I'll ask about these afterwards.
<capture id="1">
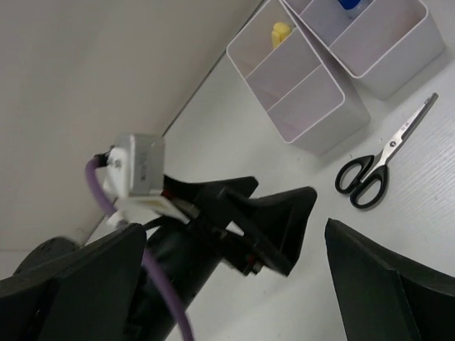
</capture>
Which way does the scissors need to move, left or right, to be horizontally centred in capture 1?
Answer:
Left
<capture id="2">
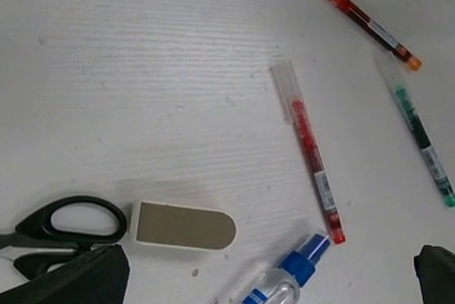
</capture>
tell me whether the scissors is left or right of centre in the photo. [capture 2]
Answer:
Left
